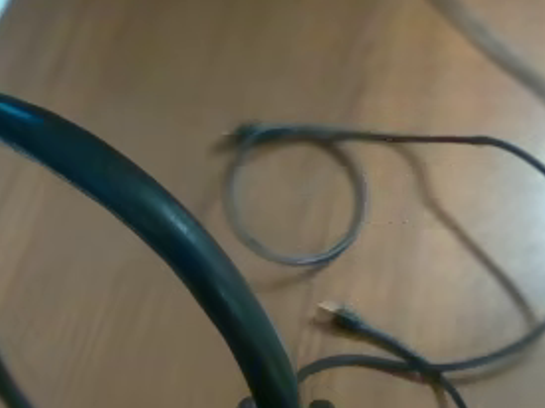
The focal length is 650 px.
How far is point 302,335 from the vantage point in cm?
48.0

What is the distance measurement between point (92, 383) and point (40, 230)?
0.15 m

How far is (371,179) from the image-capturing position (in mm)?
536

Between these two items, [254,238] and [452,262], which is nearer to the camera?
[452,262]

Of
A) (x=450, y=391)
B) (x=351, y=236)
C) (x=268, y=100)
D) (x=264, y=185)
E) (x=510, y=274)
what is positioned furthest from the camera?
(x=268, y=100)

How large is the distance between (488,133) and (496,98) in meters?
0.04

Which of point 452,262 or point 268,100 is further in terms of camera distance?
point 268,100

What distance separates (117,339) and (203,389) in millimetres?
83

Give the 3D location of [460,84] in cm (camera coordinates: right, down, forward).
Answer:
(16.8, -10.7, 56.7)

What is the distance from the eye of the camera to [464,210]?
505 mm

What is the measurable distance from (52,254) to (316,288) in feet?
0.76

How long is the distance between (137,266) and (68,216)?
0.289 ft

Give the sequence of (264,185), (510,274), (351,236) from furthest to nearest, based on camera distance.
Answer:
(264,185)
(351,236)
(510,274)

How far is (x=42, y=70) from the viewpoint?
0.67 metres

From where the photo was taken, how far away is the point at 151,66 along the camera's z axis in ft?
2.13

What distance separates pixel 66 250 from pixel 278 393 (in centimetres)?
50.8

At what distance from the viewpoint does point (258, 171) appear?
56.0cm

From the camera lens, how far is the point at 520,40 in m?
0.58

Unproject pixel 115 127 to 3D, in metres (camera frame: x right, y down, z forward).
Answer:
(-0.147, -0.072, 0.616)

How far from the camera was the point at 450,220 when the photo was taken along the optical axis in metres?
0.50

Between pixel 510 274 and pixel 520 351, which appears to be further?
pixel 510 274

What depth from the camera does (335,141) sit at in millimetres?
561

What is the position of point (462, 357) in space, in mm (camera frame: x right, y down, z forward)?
(135, 109, 449)
